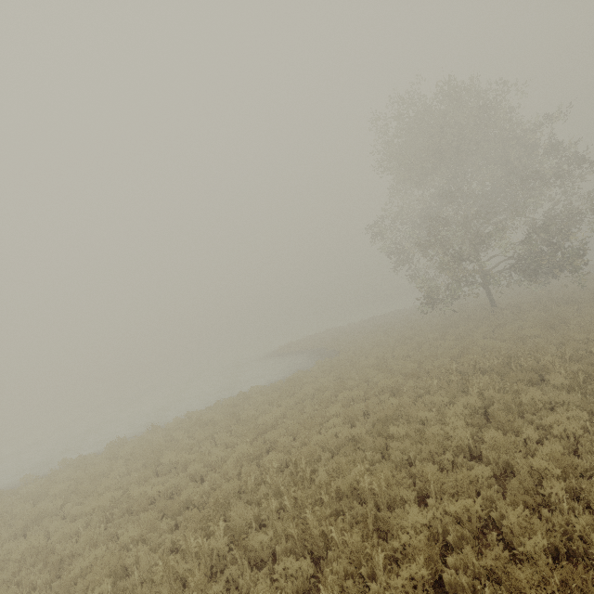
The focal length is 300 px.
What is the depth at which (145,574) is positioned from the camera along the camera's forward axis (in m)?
5.68

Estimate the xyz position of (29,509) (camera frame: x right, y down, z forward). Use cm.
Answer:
(-945, 748, 1048)

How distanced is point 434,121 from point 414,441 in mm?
21805

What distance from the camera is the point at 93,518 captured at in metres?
8.87

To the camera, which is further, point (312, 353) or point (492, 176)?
point (312, 353)

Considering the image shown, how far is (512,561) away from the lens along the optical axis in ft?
14.4

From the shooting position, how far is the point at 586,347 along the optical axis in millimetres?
11469

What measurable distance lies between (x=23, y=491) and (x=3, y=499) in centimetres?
90

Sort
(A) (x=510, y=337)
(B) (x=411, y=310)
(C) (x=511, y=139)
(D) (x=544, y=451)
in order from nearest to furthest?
(D) (x=544, y=451)
(A) (x=510, y=337)
(C) (x=511, y=139)
(B) (x=411, y=310)

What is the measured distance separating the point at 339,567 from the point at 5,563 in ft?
29.4

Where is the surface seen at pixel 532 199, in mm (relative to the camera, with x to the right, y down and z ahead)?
(15955, -6640, 20141)

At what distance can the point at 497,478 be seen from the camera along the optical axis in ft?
21.5

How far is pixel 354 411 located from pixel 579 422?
6162mm

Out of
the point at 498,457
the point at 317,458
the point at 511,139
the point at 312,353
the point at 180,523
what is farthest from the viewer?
the point at 312,353

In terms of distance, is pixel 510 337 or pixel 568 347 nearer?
pixel 568 347

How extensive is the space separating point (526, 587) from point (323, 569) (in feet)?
10.6

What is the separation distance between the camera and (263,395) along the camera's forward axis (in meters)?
16.9

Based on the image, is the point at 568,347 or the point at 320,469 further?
the point at 568,347

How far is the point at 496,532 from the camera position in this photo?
527cm

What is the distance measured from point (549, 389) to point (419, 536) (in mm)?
7128

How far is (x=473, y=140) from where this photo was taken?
69.1ft

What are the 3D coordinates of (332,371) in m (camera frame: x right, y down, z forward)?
(2.25, 4.70, 18.69)

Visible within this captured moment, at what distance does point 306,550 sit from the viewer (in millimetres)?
5570
